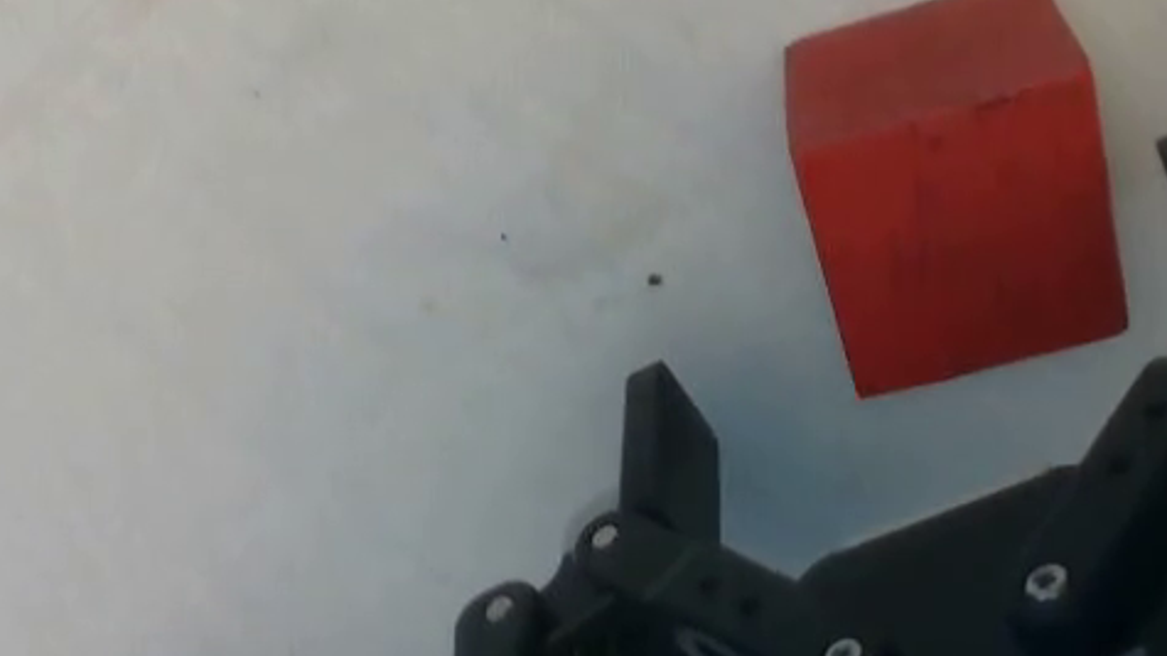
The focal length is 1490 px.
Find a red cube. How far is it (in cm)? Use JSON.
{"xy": [942, 119], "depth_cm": 23.6}
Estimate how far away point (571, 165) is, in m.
0.293
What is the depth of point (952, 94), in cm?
23.9
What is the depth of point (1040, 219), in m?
0.245
